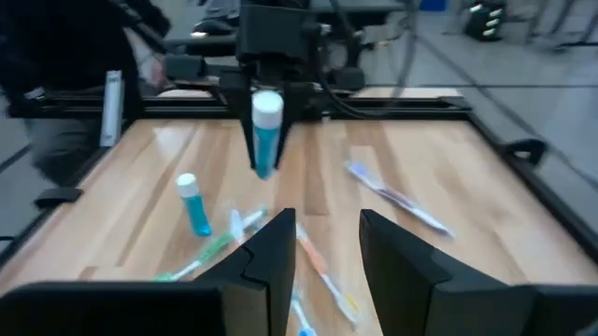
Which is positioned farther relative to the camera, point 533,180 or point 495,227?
point 533,180

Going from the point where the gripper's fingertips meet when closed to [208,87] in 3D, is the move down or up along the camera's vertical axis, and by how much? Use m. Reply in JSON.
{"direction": "up", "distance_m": 0.098}

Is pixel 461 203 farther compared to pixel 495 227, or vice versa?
pixel 461 203

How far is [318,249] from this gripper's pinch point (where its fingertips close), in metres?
0.293

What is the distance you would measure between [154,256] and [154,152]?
0.247m

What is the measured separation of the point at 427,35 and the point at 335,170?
471.9 cm

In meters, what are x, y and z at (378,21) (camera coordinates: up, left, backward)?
(0.507, -0.273, -1.043)

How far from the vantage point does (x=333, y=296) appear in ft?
1.109

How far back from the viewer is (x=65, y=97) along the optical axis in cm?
68.5

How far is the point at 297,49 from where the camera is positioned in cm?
21.9

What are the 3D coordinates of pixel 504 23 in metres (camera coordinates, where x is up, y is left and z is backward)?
(2.055, -2.893, -4.265)

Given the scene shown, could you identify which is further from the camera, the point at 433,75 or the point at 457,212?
the point at 433,75

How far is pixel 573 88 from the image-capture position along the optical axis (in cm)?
293.1

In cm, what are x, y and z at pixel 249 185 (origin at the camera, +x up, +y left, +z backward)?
(-2.6, 8.1, -48.8)

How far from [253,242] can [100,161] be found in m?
0.576

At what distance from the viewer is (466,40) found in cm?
422.9

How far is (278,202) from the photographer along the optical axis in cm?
45.9

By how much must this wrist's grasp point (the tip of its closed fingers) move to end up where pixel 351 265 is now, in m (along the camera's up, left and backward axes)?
(-0.100, -0.053, -0.261)

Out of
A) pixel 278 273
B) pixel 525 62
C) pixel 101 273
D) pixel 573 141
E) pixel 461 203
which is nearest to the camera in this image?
pixel 278 273

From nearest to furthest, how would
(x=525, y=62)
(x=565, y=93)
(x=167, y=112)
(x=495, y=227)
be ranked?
1. (x=495, y=227)
2. (x=167, y=112)
3. (x=565, y=93)
4. (x=525, y=62)

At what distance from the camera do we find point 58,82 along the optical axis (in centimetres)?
68.3

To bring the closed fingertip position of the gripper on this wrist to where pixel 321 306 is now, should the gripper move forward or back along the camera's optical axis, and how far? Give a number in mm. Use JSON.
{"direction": "forward", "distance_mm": 220}

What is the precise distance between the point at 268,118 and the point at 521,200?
441 mm

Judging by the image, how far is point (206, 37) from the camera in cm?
93.6

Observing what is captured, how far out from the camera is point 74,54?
2.228 feet

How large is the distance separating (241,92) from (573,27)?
557.8cm

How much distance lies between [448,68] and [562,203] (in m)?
3.404
